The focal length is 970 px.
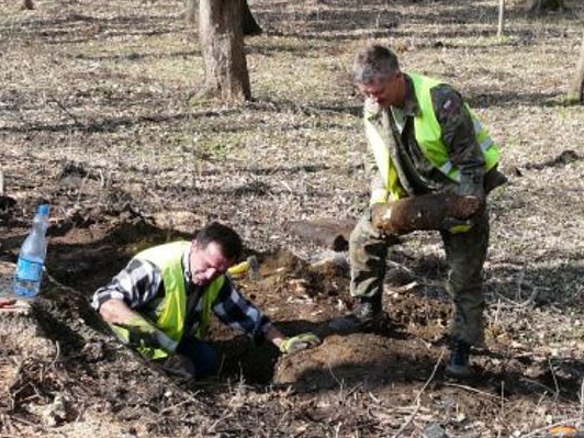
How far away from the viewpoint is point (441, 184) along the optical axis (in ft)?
16.6

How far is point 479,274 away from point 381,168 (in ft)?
2.50

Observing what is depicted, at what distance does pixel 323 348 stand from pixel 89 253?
2060 mm

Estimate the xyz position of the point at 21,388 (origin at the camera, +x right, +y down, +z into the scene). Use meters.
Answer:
(-1.15, 0.72, 4.27)

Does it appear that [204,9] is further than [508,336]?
Yes

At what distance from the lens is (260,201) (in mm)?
8000

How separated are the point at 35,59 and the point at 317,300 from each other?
27.8 feet

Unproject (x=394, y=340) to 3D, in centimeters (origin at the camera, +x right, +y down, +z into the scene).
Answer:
(56, 67, 529)

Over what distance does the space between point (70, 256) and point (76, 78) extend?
20.8 feet

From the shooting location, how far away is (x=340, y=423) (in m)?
4.44

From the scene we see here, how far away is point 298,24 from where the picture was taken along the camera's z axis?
1735 cm

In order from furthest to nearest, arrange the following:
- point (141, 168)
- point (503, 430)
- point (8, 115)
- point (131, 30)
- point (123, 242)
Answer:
1. point (131, 30)
2. point (8, 115)
3. point (141, 168)
4. point (123, 242)
5. point (503, 430)

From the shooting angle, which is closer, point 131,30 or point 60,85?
point 60,85

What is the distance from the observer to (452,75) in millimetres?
13561

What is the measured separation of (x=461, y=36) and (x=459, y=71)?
2971mm

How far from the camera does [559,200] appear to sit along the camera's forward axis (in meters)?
8.09

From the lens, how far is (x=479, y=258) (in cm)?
505

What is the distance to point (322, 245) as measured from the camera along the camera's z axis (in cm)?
700

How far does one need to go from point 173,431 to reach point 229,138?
594 centimetres

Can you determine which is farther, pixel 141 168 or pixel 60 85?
pixel 60 85

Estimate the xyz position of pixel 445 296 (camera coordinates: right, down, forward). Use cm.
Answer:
(99, 50, 622)

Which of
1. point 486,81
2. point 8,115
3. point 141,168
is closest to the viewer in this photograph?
point 141,168

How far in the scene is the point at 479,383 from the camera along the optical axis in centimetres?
489
